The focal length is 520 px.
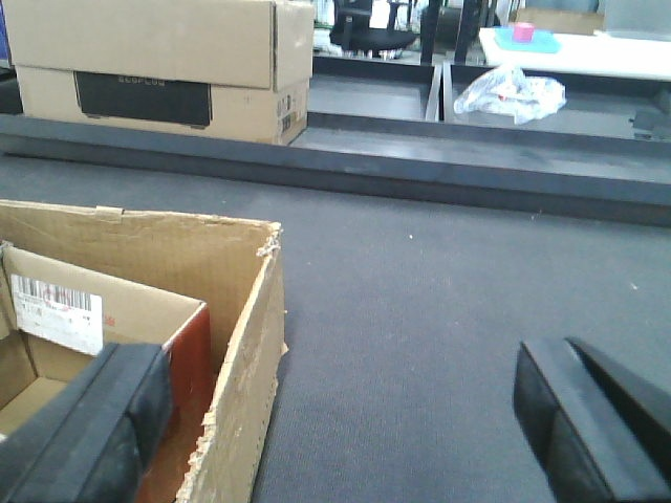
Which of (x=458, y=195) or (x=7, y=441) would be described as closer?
(x=7, y=441)

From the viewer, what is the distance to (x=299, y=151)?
0.835 meters

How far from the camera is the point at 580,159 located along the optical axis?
101.4cm

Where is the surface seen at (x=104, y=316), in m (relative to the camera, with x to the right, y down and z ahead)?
(-0.179, 0.064, 0.403)

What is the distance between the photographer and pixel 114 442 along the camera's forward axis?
3.17 inches

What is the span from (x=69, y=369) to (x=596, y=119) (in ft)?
4.431

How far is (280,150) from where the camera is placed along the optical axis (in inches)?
33.04

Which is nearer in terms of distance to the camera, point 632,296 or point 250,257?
point 250,257

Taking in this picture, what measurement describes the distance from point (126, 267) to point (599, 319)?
1.744ft

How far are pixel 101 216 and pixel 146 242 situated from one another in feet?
0.135

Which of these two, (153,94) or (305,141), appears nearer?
(153,94)

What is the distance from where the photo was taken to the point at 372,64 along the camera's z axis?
166.2 centimetres

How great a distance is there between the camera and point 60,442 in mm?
77

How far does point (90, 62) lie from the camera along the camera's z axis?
2.775ft

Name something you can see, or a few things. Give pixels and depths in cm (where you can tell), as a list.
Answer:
- white label (58,304): 41.7 cm
- printed carton (158,43): 81.1 cm
- smaller inner box (148,315): 38.5 cm
- dark ledge (472,173): 81.6 cm
- pink cup (523,31)
- dark panel (142,100): 87.1 cm

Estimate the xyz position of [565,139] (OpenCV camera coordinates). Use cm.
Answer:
(46.3, -19.1, 105.5)

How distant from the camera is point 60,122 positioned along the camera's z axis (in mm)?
904

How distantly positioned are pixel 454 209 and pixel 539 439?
0.766 m
